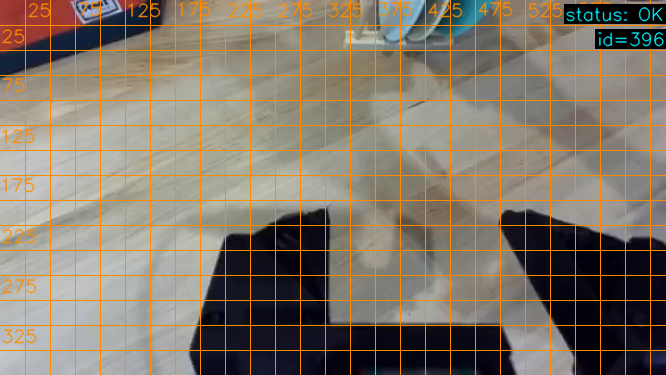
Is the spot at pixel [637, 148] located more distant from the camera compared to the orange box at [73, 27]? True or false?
true

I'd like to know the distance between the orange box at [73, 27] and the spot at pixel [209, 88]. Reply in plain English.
That's roughly 13.1 cm.

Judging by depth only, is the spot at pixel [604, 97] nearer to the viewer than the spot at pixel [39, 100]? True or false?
false

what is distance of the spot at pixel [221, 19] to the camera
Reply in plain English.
41.5 cm.

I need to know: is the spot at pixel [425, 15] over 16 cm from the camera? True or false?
true

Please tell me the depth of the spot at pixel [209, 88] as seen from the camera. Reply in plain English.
Around 40.1 cm.

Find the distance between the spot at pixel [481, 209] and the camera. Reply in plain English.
I'd say 42.4 cm.

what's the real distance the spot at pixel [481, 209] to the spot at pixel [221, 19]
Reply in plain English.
My estimate is 35.6 cm.

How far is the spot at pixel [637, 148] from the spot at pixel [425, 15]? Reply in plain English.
Around 32.5 cm, point to point.

